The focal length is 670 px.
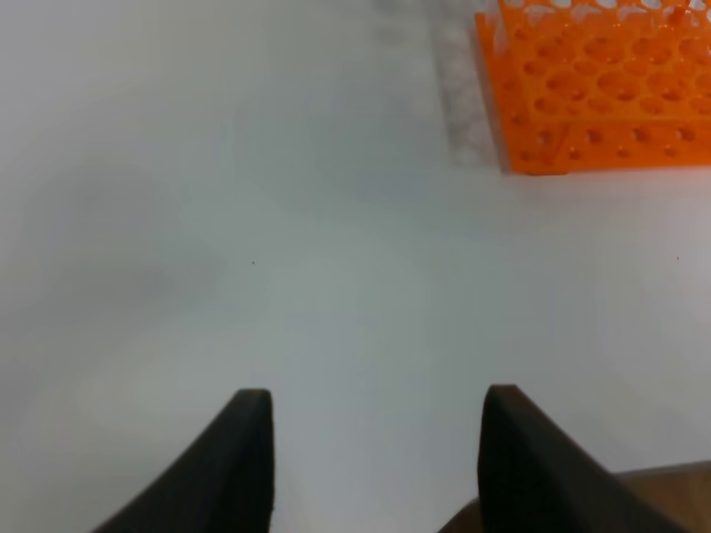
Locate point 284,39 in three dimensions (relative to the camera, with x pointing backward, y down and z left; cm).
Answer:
(-54.8, -18.6, 6.2)

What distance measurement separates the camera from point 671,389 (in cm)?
41.4

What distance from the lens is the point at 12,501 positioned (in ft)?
0.27

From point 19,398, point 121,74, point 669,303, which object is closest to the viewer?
point 19,398

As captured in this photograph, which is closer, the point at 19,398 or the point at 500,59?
the point at 19,398

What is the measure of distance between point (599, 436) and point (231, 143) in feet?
1.35

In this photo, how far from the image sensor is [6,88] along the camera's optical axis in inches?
19.43

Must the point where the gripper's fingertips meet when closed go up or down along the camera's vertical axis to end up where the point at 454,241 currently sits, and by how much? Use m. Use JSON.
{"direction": "up", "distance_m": 0.049}

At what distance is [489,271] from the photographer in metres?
0.45

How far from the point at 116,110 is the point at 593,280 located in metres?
0.36

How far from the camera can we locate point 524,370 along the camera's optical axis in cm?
41.1

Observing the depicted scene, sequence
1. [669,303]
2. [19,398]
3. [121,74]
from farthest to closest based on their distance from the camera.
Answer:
[121,74] → [669,303] → [19,398]

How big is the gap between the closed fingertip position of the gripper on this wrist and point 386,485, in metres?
0.26

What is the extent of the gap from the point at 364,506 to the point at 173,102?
319 millimetres

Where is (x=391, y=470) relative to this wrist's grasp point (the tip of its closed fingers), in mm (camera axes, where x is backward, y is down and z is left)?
(-247, 80, -13)

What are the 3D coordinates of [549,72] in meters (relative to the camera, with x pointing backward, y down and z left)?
(-0.478, -0.139, -0.132)

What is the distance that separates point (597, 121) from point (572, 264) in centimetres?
9.8

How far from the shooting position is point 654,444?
99mm

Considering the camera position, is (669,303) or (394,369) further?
(669,303)

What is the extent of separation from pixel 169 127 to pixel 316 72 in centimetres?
12.3

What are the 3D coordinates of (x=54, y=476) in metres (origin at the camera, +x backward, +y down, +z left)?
(-0.090, 0.027, 0.040)

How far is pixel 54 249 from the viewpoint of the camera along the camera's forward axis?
0.42 meters

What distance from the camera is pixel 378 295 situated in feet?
1.41

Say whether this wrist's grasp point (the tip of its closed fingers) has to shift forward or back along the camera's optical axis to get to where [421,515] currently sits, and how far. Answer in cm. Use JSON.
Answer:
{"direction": "forward", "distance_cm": 23.6}

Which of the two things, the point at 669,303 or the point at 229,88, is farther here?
the point at 229,88

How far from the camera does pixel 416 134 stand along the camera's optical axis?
506 millimetres

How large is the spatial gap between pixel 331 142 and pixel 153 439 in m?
0.40
